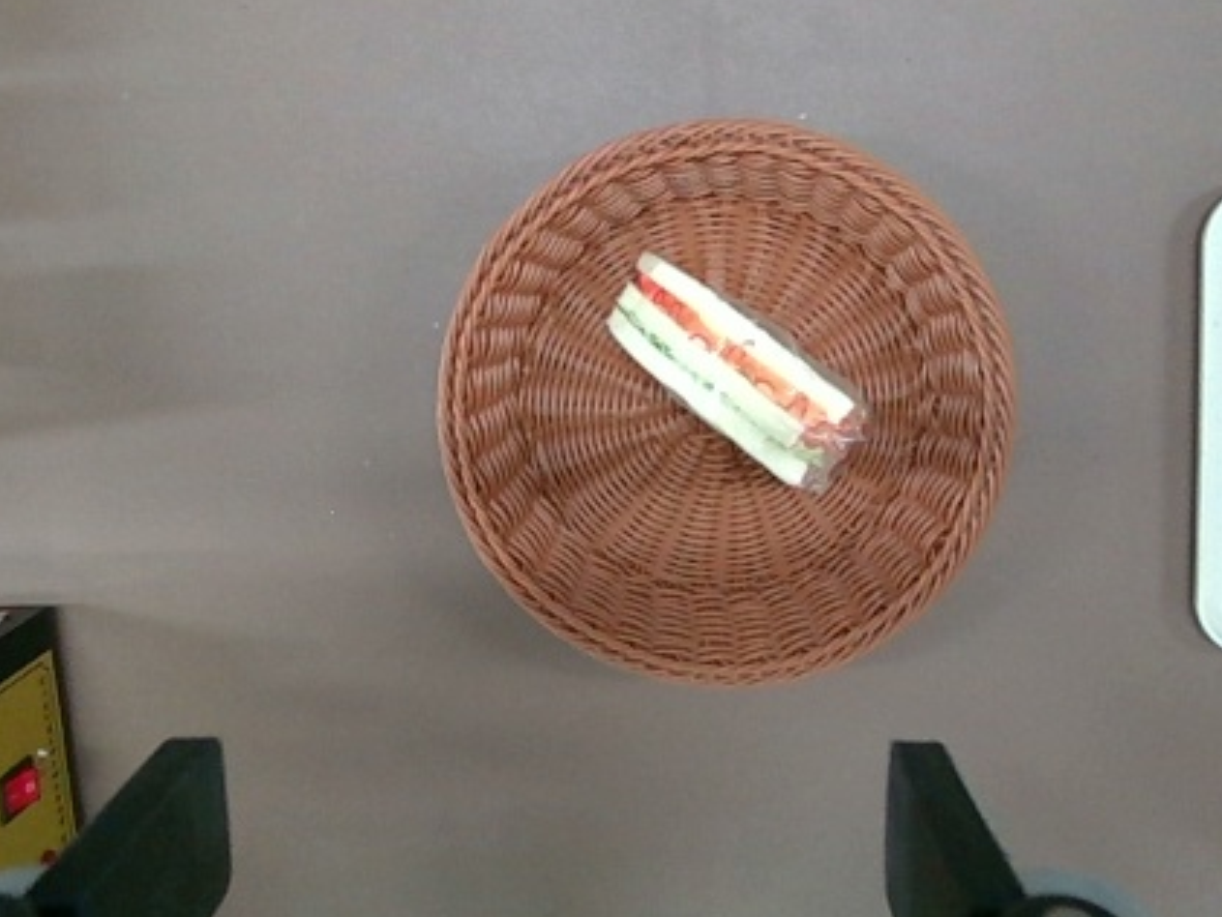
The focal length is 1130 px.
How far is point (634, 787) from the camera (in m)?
0.672
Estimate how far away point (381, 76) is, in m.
0.608
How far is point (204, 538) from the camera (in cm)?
65.5
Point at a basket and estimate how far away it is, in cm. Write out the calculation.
Location: (581, 532)
Opposite edges: (438, 379), (1011, 423)
Apparent span = sqrt((1011 - 438)^2 + (423 - 379)^2) = 575 px
Actual span ≈ 29.2 cm
Depth = focal length * actual span / apparent span = 1130 * 29.2 / 575 = 57.4 cm
